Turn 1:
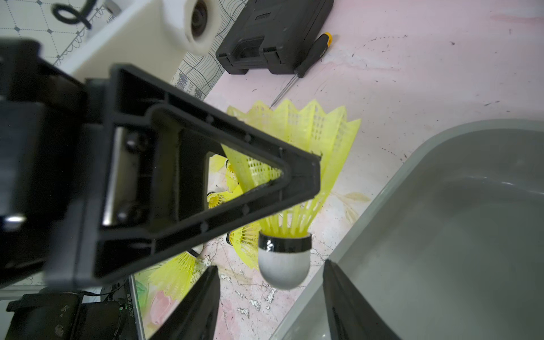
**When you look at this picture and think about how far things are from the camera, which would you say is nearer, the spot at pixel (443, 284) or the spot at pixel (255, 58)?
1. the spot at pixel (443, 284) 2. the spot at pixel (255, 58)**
1

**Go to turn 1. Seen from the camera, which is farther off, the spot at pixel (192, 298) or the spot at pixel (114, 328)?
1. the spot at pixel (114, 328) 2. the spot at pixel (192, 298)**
1

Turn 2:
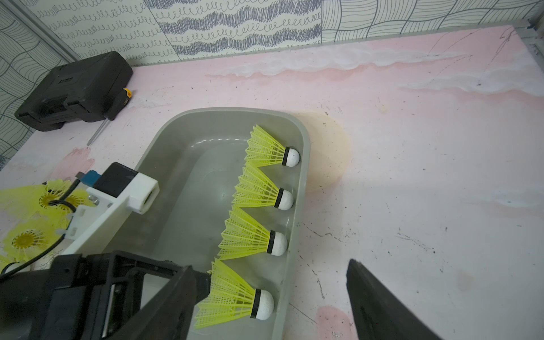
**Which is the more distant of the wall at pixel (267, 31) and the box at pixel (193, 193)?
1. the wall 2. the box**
1

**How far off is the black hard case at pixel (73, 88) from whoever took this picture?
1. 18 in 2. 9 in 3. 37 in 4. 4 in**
1

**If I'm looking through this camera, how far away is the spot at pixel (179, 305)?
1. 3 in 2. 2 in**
1

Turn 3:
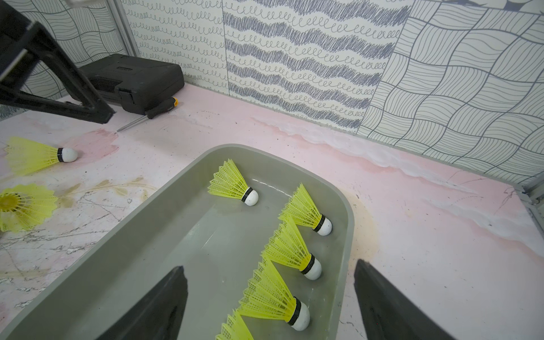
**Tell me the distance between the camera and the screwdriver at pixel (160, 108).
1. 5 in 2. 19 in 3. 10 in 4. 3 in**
2

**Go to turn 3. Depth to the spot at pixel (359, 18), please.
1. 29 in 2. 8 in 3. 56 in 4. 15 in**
4

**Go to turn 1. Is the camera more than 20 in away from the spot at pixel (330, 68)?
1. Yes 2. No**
2

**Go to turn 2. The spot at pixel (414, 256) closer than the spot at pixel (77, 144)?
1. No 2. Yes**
2

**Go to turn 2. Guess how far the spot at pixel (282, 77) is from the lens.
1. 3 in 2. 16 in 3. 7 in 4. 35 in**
2

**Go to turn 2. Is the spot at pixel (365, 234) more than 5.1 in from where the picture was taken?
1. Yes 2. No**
1

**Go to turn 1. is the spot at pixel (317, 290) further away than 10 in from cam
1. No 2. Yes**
1

